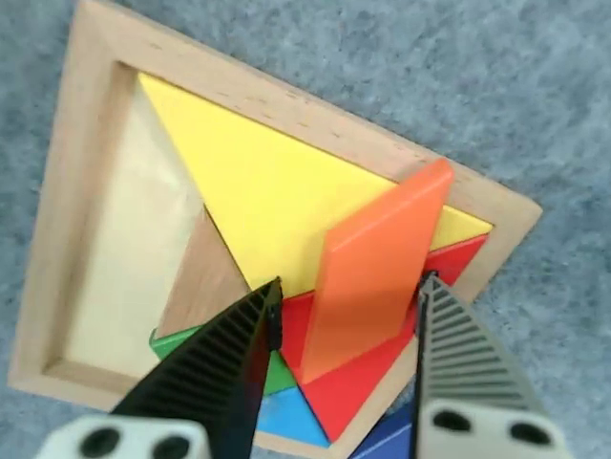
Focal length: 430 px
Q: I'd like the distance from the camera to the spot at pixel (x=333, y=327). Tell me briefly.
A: Maybe 12.2 cm.
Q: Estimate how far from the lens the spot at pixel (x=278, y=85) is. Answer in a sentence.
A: It's about 9.8 cm away.
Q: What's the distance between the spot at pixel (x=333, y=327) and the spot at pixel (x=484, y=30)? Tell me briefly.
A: Best guess: 8.3 cm.
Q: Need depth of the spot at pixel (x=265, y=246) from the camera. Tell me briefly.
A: Depth: 11.6 cm.
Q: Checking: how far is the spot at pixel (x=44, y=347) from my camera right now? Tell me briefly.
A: Somewhere near 13.8 cm.
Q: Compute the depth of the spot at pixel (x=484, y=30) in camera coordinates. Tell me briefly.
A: Around 9.9 cm.
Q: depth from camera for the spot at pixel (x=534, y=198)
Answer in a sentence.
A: The spot at pixel (x=534, y=198) sits about 12.1 cm away.
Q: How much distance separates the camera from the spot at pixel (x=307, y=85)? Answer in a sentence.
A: It's about 10.4 cm away.
